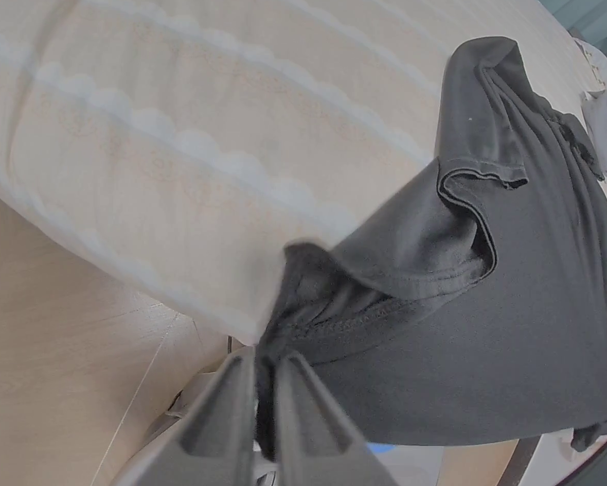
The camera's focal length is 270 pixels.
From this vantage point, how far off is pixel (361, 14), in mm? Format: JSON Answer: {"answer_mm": 186}
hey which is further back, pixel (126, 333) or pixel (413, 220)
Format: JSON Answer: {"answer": "pixel (126, 333)"}
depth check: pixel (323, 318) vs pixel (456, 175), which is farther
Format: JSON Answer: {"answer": "pixel (456, 175)"}
